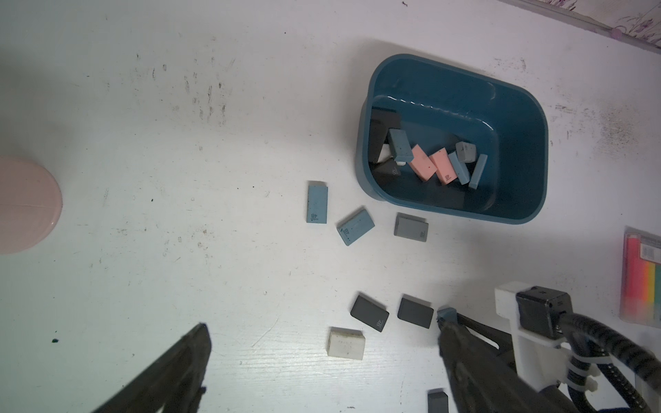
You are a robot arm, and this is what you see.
Question: Dragging a cursor across the photo from the left edge to the right edge, which would it pass first, the dark eraser at (366, 310) or the light blue eraser at (480, 164)?
Answer: the dark eraser

Question: After rotating the image 360 degrees, is the light blue eraser at (480, 164) on the right or left of the dark eraser at (366, 310)?
Answer: right

